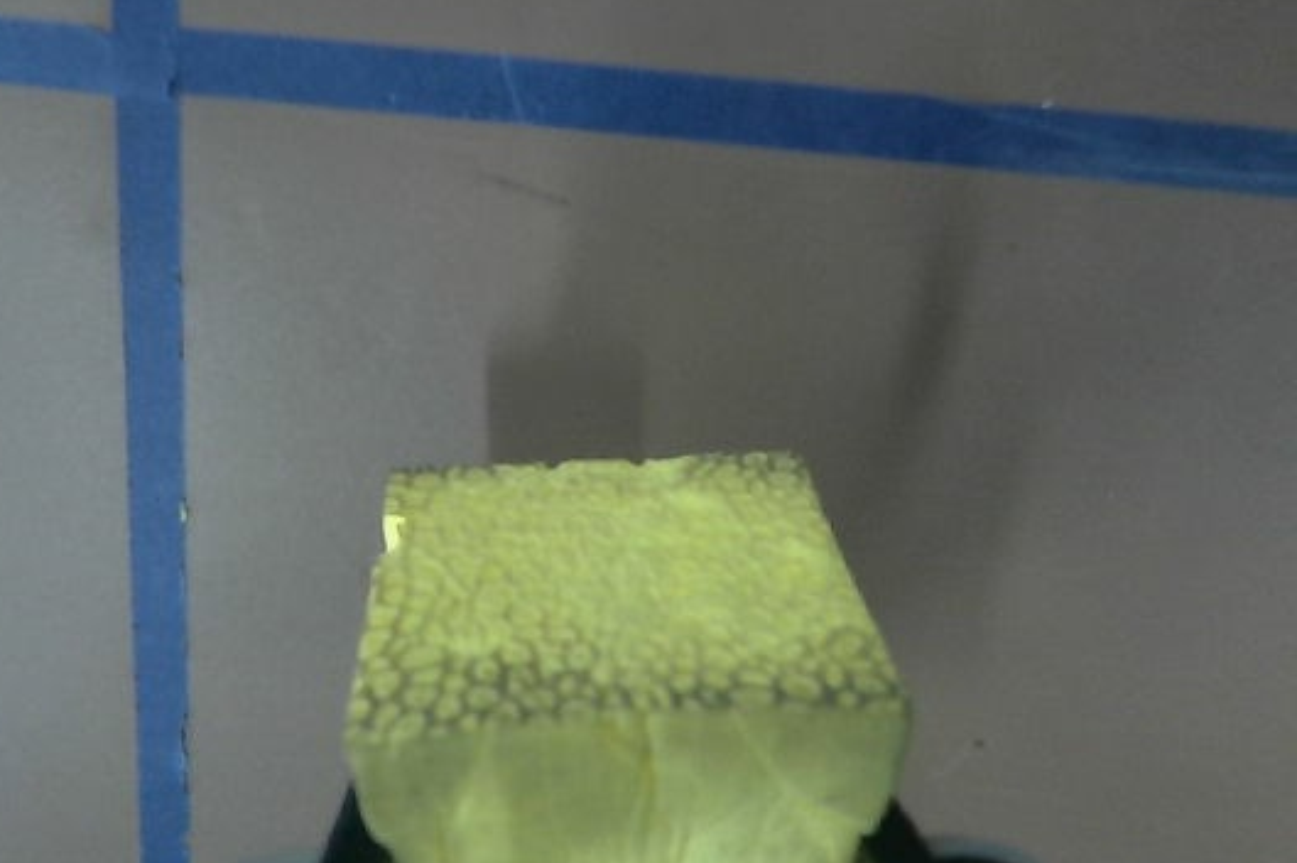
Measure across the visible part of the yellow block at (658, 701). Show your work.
Physical span ~ 5.8 cm
Edge pixels: (351, 701), (903, 701)
Span in the image = 903 - 351 = 552 px
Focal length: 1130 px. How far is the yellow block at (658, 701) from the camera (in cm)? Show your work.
Depth = focal length * physical span / span in the image = 1130 * 5.8 / 552 = 11.9 cm
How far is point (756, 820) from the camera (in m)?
0.123
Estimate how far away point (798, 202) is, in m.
0.173
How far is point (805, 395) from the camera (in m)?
0.185
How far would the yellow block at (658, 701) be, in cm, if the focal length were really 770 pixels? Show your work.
Depth = focal length * physical span / span in the image = 770 * 5.8 / 552 = 8.1 cm
